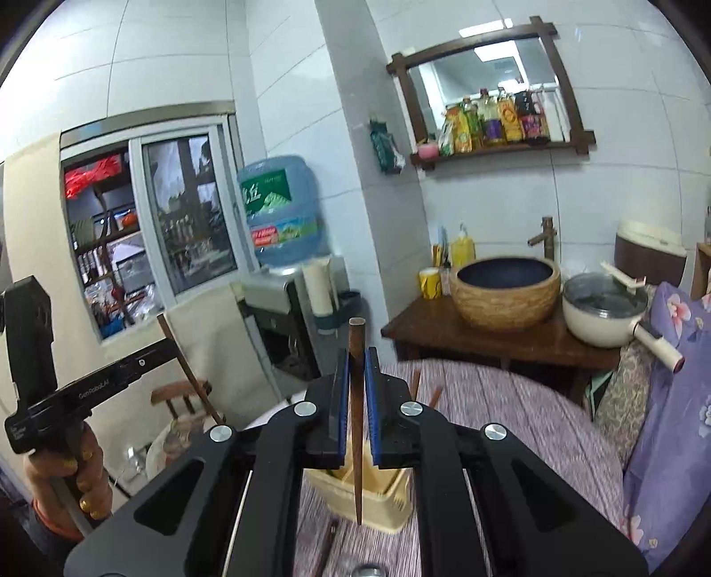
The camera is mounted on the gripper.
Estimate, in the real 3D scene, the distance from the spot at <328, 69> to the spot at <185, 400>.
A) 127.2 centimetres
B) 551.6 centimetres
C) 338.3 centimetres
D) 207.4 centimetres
A
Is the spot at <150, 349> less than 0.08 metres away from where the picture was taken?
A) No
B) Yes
A
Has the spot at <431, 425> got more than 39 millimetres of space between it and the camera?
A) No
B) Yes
B
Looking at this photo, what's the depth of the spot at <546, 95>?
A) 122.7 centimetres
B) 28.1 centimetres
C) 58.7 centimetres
C
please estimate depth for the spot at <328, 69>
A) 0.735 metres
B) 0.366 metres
A
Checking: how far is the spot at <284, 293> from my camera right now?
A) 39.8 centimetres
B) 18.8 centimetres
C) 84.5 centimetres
C
